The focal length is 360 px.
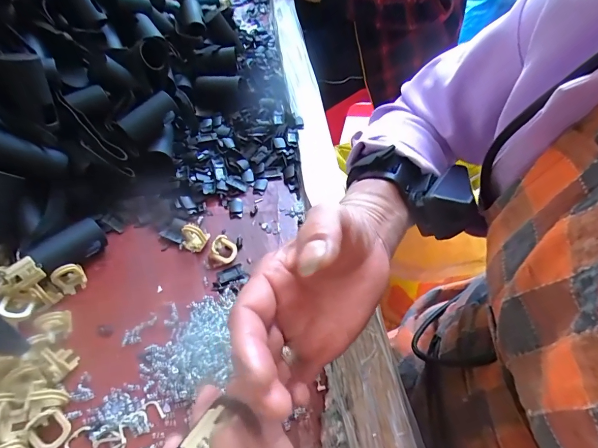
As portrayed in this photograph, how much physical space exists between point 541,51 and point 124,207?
13.95 inches

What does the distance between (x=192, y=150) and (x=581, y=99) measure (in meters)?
0.352

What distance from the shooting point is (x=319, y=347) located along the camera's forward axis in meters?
0.196

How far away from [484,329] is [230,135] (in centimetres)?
32.8

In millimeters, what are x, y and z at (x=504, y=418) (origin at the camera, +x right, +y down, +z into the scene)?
(127, 121, 230)

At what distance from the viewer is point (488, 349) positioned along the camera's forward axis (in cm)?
27.2

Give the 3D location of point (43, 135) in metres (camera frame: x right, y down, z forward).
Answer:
(-0.222, -0.077, 0.309)

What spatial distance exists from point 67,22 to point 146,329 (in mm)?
322

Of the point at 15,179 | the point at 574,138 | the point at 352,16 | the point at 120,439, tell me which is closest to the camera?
the point at 574,138

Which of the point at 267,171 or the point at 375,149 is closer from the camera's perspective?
the point at 375,149

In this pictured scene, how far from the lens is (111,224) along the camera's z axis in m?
0.352

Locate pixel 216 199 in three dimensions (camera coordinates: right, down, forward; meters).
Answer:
(-0.087, -0.026, 0.381)

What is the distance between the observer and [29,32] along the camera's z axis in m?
0.335

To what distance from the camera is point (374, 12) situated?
2.576ft

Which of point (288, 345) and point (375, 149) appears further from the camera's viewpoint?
point (375, 149)

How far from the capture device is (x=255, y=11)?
699 mm

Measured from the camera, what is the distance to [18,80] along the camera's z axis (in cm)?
29.5

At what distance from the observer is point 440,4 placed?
69.8 cm

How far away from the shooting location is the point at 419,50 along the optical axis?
0.856m

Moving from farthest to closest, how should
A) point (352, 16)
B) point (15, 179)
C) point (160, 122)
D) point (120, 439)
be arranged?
1. point (352, 16)
2. point (160, 122)
3. point (15, 179)
4. point (120, 439)

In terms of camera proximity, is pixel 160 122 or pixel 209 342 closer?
pixel 209 342

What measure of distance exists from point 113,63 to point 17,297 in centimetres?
24.2

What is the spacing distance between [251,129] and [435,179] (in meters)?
0.236
